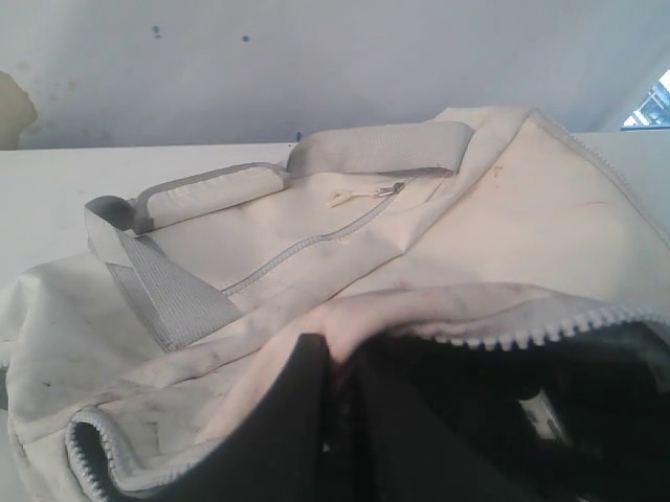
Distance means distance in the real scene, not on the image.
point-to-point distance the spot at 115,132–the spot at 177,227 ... 20.3 centimetres
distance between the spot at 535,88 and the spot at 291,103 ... 33.1 centimetres
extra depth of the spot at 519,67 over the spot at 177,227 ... 25.3 centimetres
